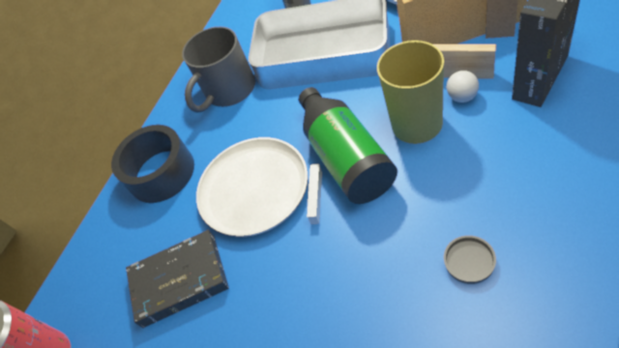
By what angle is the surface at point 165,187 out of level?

90 deg

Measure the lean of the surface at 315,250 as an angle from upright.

90 deg

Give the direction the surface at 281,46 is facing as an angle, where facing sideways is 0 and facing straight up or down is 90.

90 deg

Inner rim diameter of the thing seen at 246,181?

0.142 metres

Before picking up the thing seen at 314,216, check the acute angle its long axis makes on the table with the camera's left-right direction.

87 deg

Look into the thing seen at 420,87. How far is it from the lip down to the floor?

0.099 metres

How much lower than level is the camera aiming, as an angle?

53 deg

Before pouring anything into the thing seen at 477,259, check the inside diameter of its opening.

0.048 metres

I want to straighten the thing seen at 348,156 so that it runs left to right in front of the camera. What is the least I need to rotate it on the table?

63 deg

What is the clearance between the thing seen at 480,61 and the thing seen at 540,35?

0.033 metres

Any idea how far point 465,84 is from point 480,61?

0.046 metres

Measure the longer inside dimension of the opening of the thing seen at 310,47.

0.191 metres

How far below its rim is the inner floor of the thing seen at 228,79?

0.074 metres

